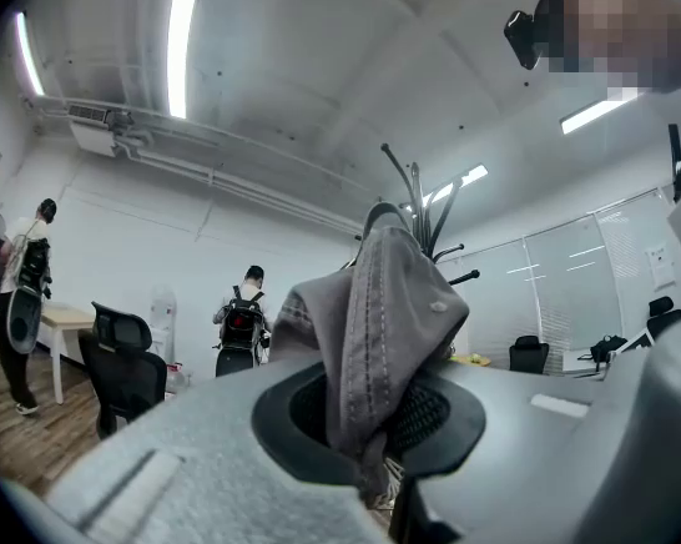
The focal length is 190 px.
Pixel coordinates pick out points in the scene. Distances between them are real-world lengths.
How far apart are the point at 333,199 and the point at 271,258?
62.16 inches

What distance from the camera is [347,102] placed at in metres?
1.948

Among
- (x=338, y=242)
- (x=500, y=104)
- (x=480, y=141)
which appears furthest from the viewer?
(x=338, y=242)

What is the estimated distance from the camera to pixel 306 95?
1.868 metres

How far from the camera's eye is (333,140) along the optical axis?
2574 millimetres

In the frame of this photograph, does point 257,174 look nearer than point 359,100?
No

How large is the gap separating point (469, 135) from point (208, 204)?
4.046 meters

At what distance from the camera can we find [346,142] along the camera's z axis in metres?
2.590

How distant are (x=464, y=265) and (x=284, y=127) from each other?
3.724 m

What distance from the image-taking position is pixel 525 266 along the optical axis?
1.953m

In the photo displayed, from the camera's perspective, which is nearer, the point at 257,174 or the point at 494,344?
the point at 494,344

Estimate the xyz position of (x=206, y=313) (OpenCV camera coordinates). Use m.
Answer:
(-1.769, 0.574, 2.237)

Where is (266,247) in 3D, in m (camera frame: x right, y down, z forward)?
(-1.143, -0.360, 2.802)

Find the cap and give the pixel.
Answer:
[384, 312]

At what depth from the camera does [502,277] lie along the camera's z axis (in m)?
2.248

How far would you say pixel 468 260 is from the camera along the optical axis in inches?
110.06

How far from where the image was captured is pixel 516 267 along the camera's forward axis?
2.065 m

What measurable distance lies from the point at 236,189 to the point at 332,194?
1.702 m
